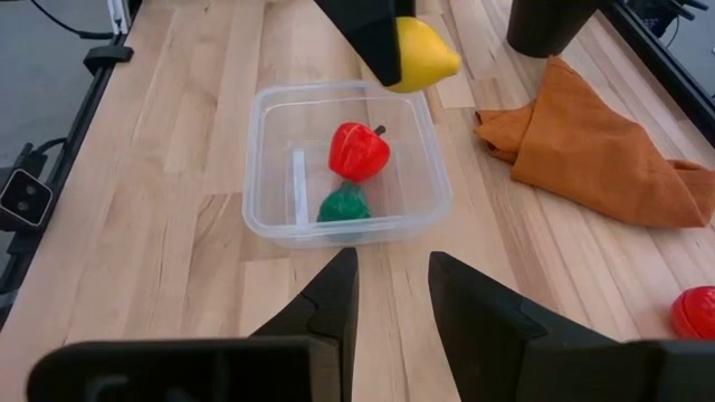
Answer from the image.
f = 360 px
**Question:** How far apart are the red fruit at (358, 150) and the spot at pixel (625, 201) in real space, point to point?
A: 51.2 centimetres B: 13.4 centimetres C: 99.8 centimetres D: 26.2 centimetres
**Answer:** D

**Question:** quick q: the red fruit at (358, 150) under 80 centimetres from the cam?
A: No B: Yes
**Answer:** B

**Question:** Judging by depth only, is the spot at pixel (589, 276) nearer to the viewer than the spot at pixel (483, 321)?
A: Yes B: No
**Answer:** B

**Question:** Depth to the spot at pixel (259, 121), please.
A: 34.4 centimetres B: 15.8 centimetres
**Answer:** A

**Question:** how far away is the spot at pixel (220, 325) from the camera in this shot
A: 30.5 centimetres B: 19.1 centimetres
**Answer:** A

